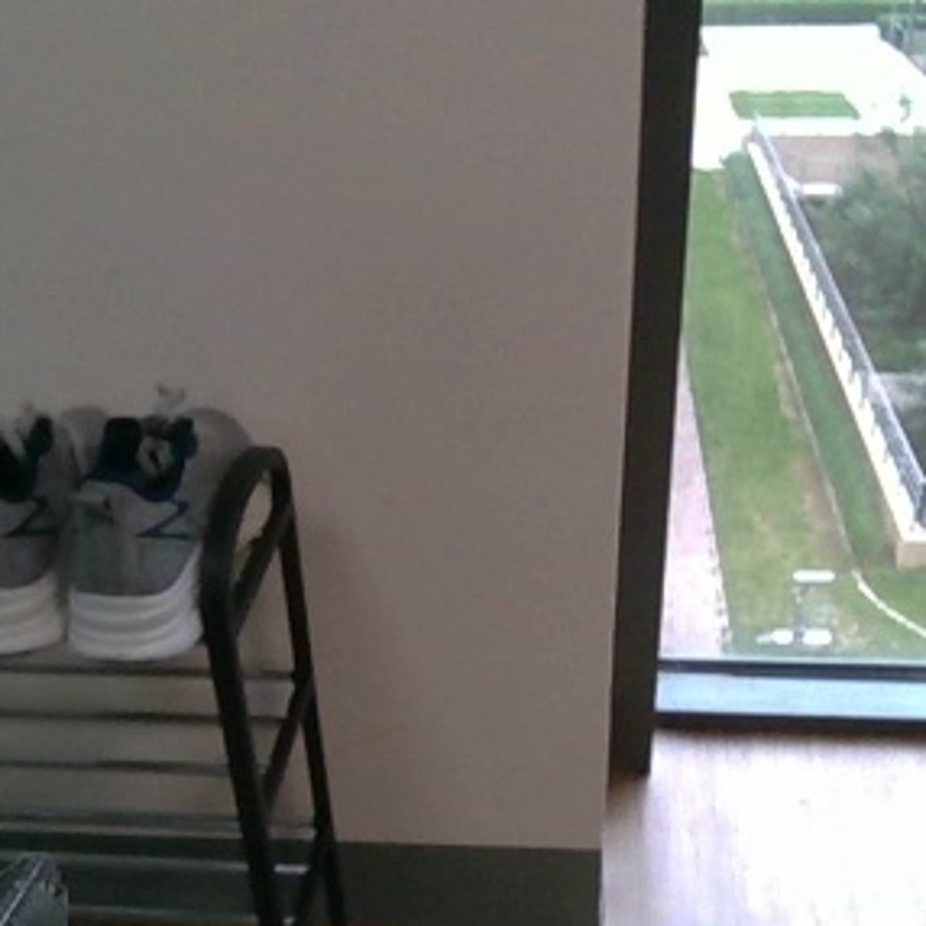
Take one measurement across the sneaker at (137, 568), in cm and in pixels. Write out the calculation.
Physical span: about 15.0 cm
Edge pixels: (115, 658), (176, 417)
Apparent span = sqrt((176 - 115)^2 + (658 - 417)^2) = 249 px
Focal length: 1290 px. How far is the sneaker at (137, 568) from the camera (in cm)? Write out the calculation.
Distance from the camera = focal length * physical span / apparent span = 1290 * 15.0 / 249 = 77.7 cm
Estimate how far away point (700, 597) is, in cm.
135.8
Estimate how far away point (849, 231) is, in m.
1.138
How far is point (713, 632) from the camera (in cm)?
138.2
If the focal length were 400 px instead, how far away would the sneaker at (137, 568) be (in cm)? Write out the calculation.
Distance from the camera = focal length * physical span / apparent span = 400 * 15.0 / 249 = 24.1 cm
